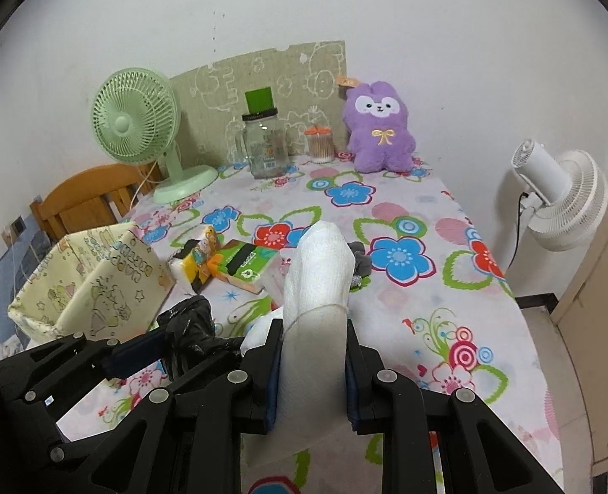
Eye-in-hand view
the spot at pixel (460,318) compared to the spot at pixel (241,50), nearer:
The spot at pixel (460,318)
the spot at pixel (312,162) observed depth:
0.559 m
the spot at pixel (437,333) depth (from camera):
0.195 m
the spot at pixel (154,271) depth estimate:
0.258 m
more distant: the spot at pixel (410,77) or the spot at pixel (337,293):
The spot at pixel (410,77)
the spot at pixel (241,50) ↔ the spot at pixel (437,333) distance:
0.655 m
